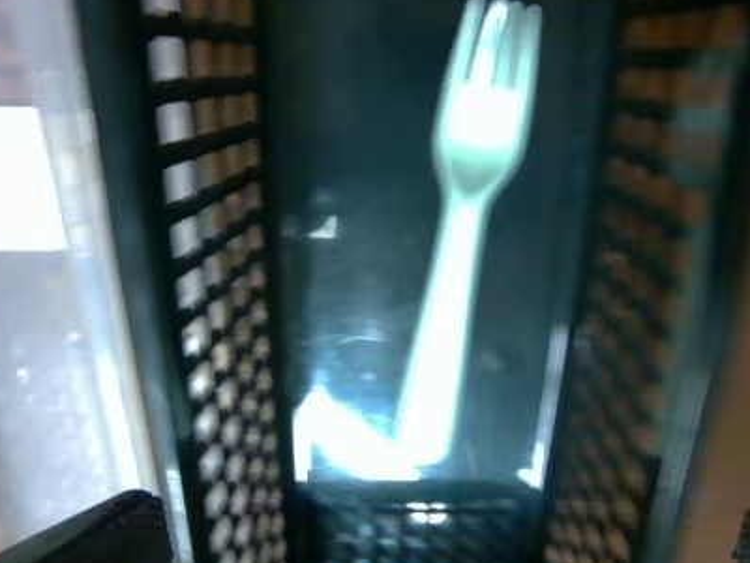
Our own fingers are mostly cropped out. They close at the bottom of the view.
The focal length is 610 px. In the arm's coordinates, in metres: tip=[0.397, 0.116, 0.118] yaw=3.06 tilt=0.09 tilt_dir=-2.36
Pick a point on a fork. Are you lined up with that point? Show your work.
Fork: at (486, 100)
Going straight down, the gripper lands at: (426, 295)
Gap right in the picture ≈ 0.020 m
Gap up in the picture ≈ 0.065 m
Picture right, in the arm's axes = (cos(yaw), sin(yaw)) = (cos(3.06), sin(3.06)) = (-0.997, 0.082)
Picture up, in the arm's axes = (-sin(yaw), cos(yaw)) = (-0.082, -0.997)
Move = gap right × picture right + gap up × picture up = 0.020 × (-0.997, 0.082) + 0.065 × (-0.082, -0.997) = (-0.025, -0.063) m
Goal = tip + move = (0.397, 0.116) + (-0.025, -0.063) = (0.372, 0.053) m
Length of the move = √((-0.025)² + (-0.063)²) = 0.068 m
Lined up (within 0.02 m)? 0.068 ≥ 0.02, so no
